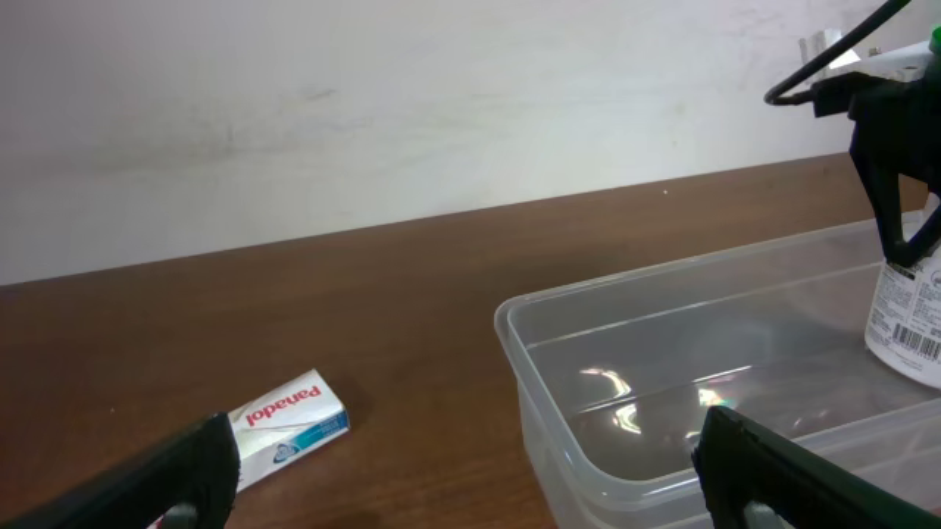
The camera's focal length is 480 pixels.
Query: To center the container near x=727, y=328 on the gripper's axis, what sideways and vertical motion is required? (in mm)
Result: 168 mm to the right, 102 mm down
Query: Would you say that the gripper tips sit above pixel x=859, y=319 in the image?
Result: no
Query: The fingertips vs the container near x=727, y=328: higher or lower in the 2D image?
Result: lower
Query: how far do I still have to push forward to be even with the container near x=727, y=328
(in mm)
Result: 192 mm
